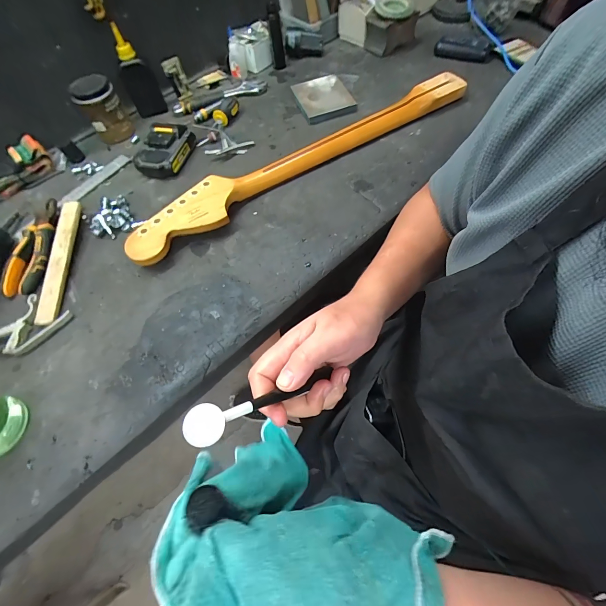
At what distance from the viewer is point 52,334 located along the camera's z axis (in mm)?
397

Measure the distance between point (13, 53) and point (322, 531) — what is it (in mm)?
819

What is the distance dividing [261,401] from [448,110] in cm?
61.5

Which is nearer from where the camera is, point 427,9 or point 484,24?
point 484,24

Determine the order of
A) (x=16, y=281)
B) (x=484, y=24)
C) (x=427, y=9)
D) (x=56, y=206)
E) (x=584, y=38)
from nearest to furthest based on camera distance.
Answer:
(x=584, y=38) → (x=16, y=281) → (x=56, y=206) → (x=484, y=24) → (x=427, y=9)

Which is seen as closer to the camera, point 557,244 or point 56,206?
point 557,244

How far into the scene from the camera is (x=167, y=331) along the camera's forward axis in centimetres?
38.7

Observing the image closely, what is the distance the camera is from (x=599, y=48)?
0.595ft

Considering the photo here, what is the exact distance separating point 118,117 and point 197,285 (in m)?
0.428

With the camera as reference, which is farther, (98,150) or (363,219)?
(98,150)

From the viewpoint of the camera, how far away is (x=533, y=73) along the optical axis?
0.697 feet

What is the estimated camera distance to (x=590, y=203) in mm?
186

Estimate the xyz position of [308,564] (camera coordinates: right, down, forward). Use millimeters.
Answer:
(3, 160, 183)

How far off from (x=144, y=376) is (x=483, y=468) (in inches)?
14.53

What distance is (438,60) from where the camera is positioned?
62.4 centimetres

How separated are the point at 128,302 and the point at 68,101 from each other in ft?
1.573

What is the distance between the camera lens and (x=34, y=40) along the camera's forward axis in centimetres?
49.8

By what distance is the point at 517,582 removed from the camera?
0.268 metres

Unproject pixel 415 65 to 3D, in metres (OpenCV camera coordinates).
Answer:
(0.243, -0.512, 0.644)

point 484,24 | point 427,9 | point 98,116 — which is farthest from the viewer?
point 427,9

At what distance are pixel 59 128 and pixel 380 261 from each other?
2.299 ft

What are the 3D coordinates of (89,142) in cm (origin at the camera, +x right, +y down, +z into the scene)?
(-42.5, -32.1, 59.6)

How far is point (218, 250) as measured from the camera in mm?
445
